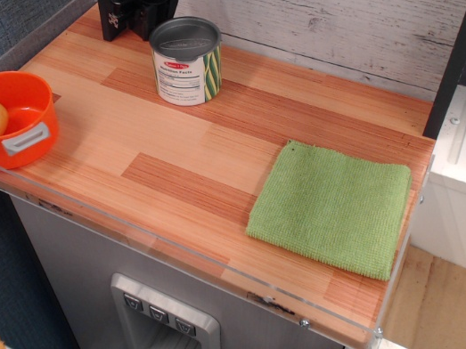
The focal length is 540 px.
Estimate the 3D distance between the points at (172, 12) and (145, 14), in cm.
4.6
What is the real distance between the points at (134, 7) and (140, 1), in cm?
0.7
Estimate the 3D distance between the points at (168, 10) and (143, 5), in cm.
4.7
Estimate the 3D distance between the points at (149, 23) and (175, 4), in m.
0.036
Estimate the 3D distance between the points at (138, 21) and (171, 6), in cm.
3.4
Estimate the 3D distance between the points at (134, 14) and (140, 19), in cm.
0.8
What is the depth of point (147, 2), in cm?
47.9
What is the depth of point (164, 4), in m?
0.516
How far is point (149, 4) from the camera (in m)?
0.478
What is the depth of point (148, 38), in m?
0.518
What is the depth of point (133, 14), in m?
0.482
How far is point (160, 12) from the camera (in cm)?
52.7
